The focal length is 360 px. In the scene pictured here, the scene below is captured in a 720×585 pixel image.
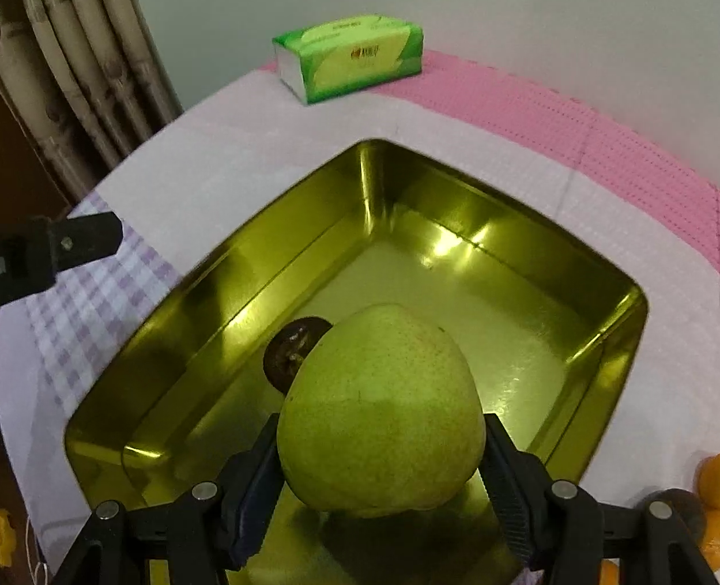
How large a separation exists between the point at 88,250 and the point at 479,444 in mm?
153

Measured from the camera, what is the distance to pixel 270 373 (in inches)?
6.14

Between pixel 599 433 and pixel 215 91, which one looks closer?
pixel 599 433

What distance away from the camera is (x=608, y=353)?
0.143m

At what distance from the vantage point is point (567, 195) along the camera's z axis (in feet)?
0.734

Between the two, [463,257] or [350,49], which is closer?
[463,257]

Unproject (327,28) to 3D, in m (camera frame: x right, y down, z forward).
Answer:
(-0.038, -0.277, 0.295)

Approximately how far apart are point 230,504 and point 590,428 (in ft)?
0.418

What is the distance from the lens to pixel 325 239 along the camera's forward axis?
0.705ft

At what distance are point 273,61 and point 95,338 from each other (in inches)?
16.27

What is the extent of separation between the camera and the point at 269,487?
0.081m

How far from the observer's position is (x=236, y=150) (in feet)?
0.949

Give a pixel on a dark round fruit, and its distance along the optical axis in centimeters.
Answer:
(285, 350), 15.5 centimeters

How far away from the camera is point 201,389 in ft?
0.564

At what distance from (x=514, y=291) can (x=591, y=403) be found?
0.254ft

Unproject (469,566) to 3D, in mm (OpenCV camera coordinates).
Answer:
(46, 116, 113)

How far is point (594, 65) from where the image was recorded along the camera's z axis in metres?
0.257

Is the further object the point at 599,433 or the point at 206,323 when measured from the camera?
the point at 206,323

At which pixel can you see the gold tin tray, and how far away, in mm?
(605, 365), 140 mm
